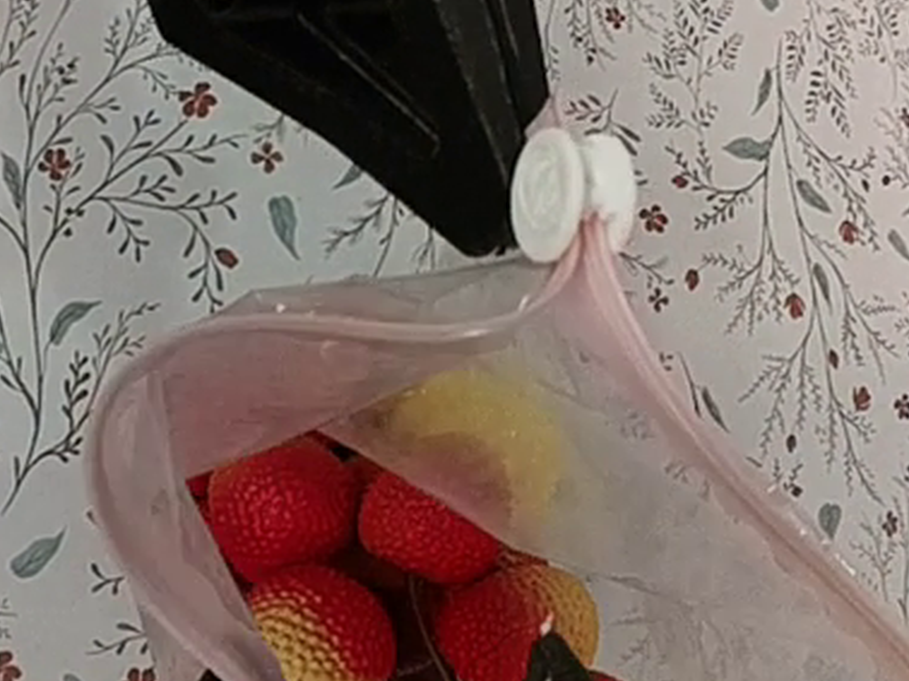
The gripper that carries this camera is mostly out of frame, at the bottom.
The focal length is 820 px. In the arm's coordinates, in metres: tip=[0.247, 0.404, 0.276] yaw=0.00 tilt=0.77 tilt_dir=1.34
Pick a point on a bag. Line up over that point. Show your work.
Bag: pixel (797, 658)
Where the gripper would land: (262, 546)
Offset right in the picture ≈ 0.305 m
Offset up in the picture ≈ -0.094 m
Picture right, in the arm's axes = (cos(yaw), sin(yaw)) = (cos(0.00), sin(0.00)) = (1.000, 0.000)
Picture up, in the arm's axes = (-sin(yaw), cos(yaw)) = (0.000, 1.000)
Move = offset right × picture right + offset up × picture up = 0.305 × (1.000, 0.000) + (-0.094) × (0.000, 1.000) = (0.305, -0.094) m
Target = tip + move = (0.247, 0.404) + (0.305, -0.094) = (0.552, 0.310) m
Length of the move = √(0.305² + (-0.094)²) = 0.319 m
Lined up before the move (within 0.02 m)? 0.319 ≥ 0.02, so no
